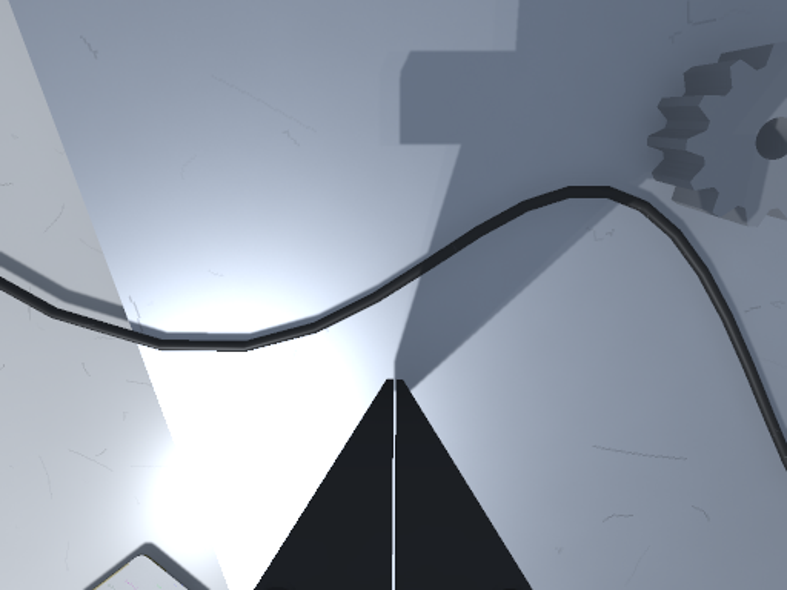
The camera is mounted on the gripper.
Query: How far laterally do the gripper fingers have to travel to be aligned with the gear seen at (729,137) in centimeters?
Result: right by 8.2 centimeters
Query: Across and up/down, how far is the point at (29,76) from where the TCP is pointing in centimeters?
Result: left by 10.3 centimeters; up by 9.6 centimeters
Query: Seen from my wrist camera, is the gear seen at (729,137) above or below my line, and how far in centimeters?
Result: up by 8.1 centimeters
